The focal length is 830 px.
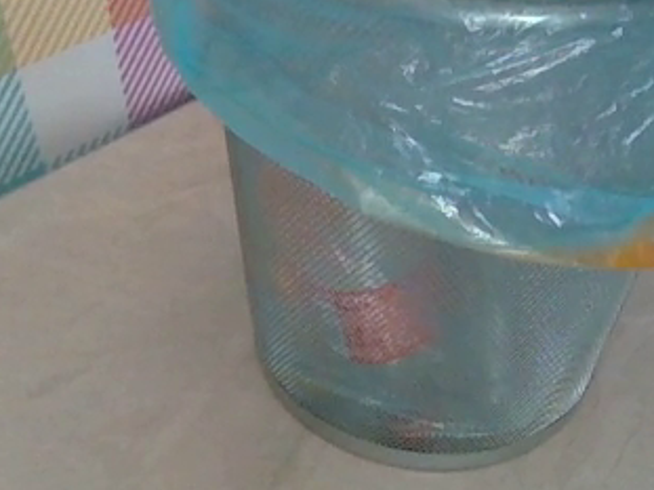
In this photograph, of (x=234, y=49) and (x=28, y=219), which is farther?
(x=28, y=219)

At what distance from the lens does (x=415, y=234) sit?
347 millimetres

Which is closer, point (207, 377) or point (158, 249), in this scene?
point (207, 377)

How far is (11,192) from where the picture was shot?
0.667 metres

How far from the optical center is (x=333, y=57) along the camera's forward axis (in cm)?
27.8

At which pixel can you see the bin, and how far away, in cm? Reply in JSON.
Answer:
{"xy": [552, 356], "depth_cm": 40.9}

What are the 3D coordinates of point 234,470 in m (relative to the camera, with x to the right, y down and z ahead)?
(-0.051, 0.123, 0.454)

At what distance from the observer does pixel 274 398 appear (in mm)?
491

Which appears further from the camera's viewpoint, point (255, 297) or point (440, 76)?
point (255, 297)

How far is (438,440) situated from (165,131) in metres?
0.383

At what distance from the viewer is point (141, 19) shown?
2.254ft

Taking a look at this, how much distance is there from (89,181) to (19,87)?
3.49 inches

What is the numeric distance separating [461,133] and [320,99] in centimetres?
5.1

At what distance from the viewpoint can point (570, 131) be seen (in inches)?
11.15

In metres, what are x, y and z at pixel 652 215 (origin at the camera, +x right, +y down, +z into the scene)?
(0.123, -0.011, 0.313)

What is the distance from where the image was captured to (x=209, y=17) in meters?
0.311

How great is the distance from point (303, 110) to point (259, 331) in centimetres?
20.9

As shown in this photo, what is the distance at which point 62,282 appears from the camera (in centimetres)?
56.1
